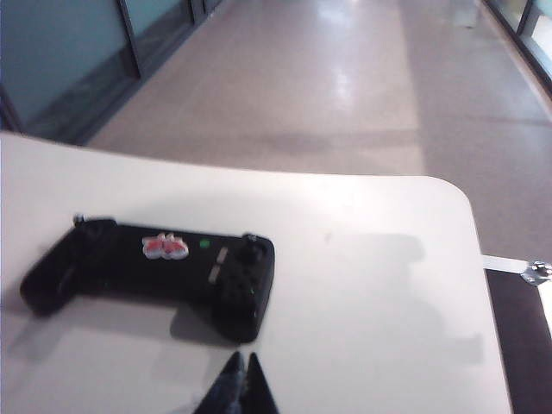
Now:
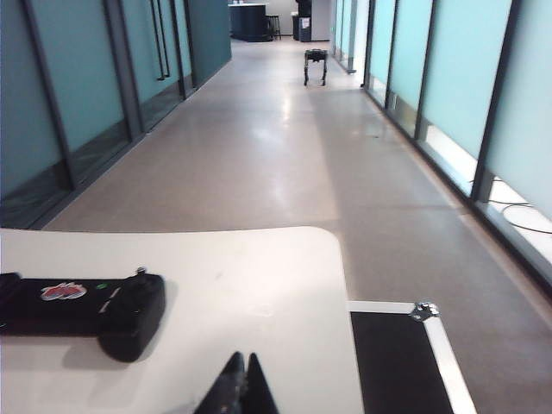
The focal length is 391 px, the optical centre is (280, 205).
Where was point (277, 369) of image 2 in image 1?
[409, 375]
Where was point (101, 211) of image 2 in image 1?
[167, 103]
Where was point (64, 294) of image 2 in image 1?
[165, 250]
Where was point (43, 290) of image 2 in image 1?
[143, 242]
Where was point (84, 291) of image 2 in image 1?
[186, 248]
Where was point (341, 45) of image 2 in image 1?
out of view
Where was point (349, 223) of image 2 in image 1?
[430, 135]
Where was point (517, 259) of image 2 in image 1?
out of view
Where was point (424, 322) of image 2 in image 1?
[539, 286]
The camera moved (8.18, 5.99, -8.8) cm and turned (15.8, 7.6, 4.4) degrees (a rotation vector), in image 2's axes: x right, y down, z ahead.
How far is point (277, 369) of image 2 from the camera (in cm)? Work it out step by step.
Same point in image 1: (409, 375)
Lens distortion: small
Without the rotation = (409, 375) rotated by (-15.8, -7.6, -4.4) degrees = (389, 503)
Parallax in y = 503 - 369 = 134 px
Pixels from centre = 503 - 205 = 298 px
Depth = (focal length * move down - pixels from centre * move ahead) / parallax = (391 * 5.99 - 298 * (-8.8)) / 134 = (2342.09 - (-2622.4)) / 134 = 4964.49 / 134 = 37.0 cm
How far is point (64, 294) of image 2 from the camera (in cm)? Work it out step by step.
Same point in image 1: (165, 250)
Lens distortion: small
Without the rotation = (165, 250) rotated by (-15.8, -7.6, -4.4) degrees = (103, 384)
Parallax in y = 384 - 294 = 90 px
Pixels from centre = 384 - 205 = 179 px
Depth = (focal length * move down - pixels from centre * move ahead) / parallax = (391 * 5.99 - 179 * (-8.8)) / 90 = (2342.09 - (-1575.2)) / 90 = 3917.29 / 90 = 43.5 cm
